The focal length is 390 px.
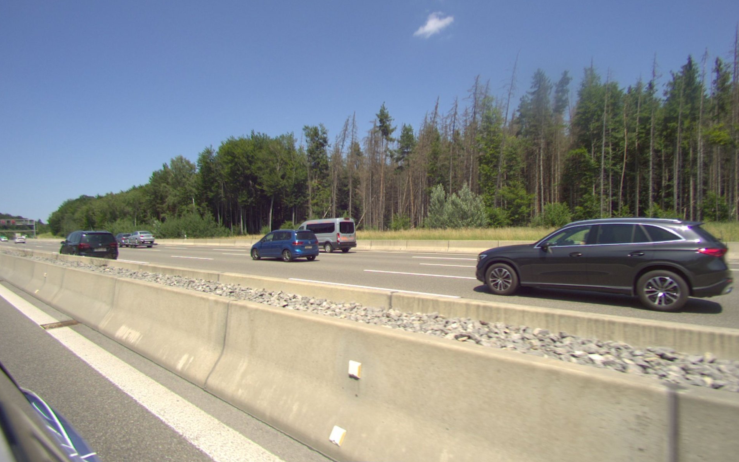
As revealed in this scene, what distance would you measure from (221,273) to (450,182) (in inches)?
1946

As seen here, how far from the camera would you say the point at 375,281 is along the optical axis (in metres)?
11.6

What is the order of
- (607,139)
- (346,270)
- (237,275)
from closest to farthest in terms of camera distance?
(237,275) < (346,270) < (607,139)

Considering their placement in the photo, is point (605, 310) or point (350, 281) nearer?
point (605, 310)

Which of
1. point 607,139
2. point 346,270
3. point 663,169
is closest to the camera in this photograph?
point 346,270

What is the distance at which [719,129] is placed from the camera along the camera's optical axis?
139ft

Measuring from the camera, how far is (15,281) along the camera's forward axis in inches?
456

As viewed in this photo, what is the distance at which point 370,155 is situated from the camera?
7278 cm

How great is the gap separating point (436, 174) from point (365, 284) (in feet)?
180

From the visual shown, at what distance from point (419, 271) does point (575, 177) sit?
48.2m

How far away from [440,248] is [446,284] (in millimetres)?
16681

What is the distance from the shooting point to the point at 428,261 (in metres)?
19.8

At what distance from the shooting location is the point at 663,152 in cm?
6128

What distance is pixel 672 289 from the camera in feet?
22.0

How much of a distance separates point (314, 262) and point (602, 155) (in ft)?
152

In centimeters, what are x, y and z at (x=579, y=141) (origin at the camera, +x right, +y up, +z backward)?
(3122, 1296, -5784)

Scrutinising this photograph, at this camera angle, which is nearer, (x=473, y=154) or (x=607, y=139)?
(x=607, y=139)

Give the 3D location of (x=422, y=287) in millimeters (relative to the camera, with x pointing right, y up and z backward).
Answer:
(1387, -1440, -10111)

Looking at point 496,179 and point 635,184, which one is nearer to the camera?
point 496,179

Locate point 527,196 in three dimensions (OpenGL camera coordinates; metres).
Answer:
(19.52, 4.11, -48.07)

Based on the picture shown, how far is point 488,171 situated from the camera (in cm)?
5270

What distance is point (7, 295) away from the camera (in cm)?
986

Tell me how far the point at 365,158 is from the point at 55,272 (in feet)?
206
